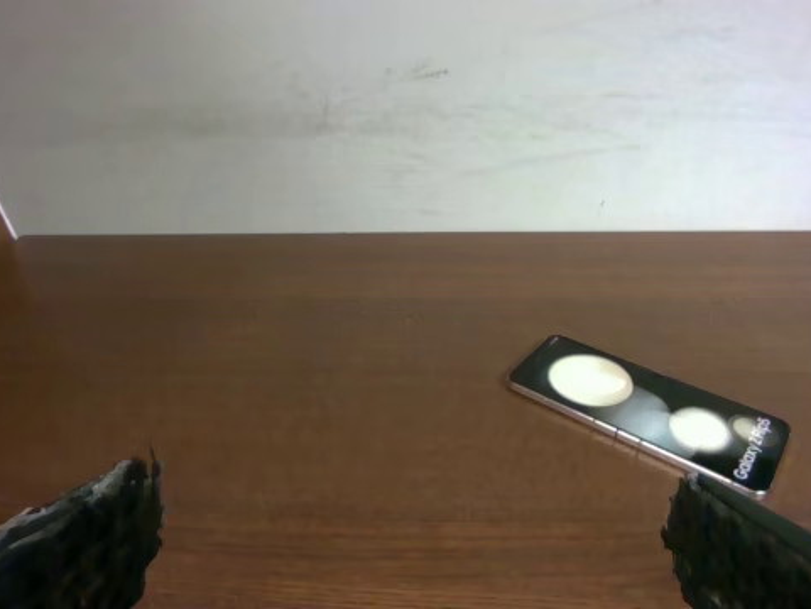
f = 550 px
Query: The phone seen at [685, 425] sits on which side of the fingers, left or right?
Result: right
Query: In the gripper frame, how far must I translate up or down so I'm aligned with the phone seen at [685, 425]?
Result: down by 14.8 cm
